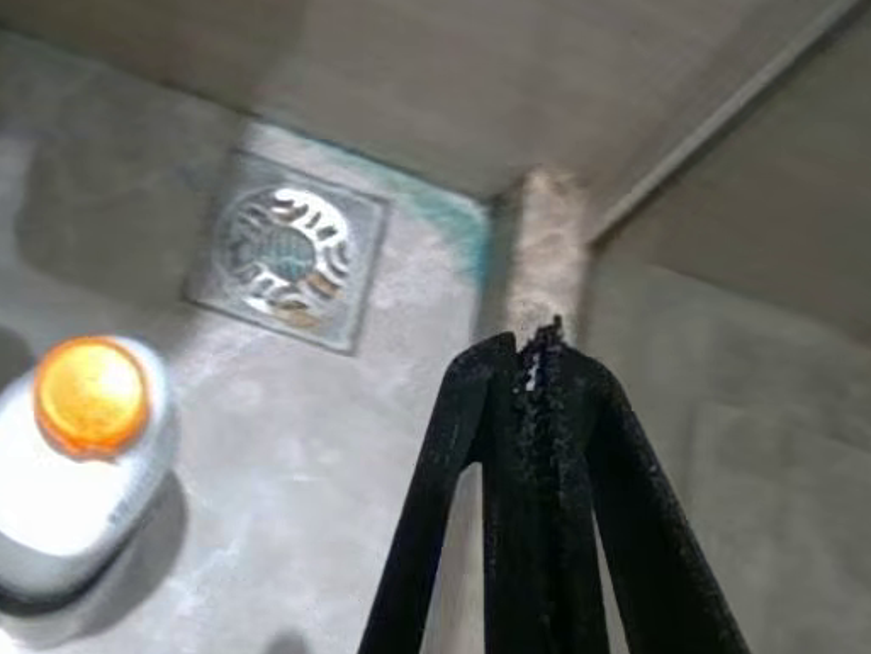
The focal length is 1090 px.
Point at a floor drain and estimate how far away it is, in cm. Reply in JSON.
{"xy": [297, 226], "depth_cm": 65.0}
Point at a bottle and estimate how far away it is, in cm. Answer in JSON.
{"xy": [78, 430], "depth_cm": 29.1}
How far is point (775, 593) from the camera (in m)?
0.64
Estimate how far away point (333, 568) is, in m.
0.59
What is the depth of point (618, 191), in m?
0.60
